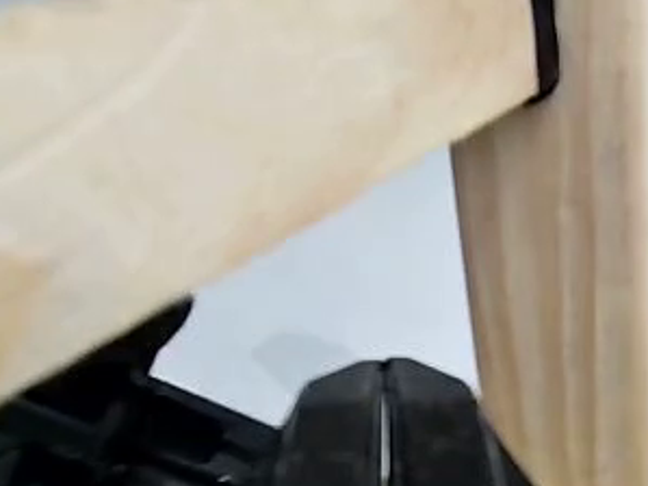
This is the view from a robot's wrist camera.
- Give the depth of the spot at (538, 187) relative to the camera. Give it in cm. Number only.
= 12.5
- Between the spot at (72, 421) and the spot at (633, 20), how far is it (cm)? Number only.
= 13.0
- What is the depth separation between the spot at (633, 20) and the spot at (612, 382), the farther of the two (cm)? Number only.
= 2.0
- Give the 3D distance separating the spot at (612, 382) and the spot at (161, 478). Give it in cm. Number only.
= 10.7
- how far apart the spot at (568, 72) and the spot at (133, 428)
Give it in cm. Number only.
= 11.9
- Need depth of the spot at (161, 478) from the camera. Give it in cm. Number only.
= 15.6
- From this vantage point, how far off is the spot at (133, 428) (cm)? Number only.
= 15.4
